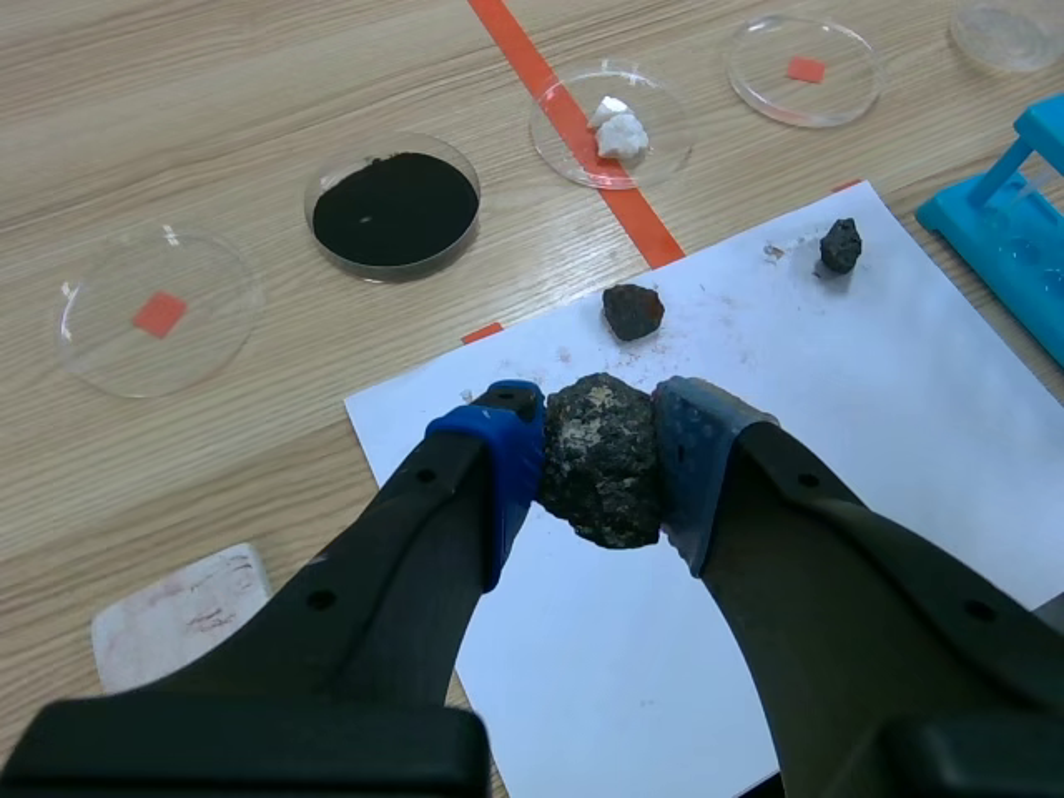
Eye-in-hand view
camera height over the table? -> 0.259 m
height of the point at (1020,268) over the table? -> 0.016 m
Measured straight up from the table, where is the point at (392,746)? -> 0.203 m
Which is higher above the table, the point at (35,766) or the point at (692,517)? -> The point at (35,766)
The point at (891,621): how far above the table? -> 0.178 m
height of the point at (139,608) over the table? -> 0.015 m
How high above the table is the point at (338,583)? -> 0.176 m
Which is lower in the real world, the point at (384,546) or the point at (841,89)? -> The point at (841,89)
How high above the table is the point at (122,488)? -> 0.000 m
